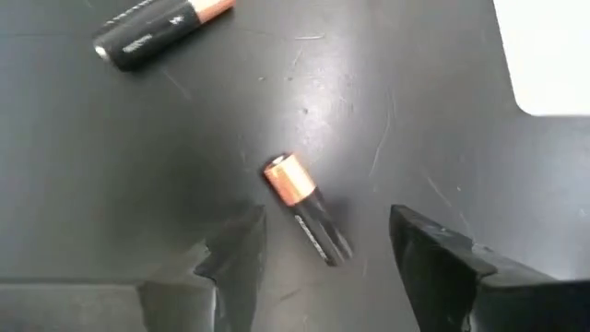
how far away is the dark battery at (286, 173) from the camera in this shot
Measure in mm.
Around 120 mm.

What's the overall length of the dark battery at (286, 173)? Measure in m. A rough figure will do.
Approximately 0.05 m.

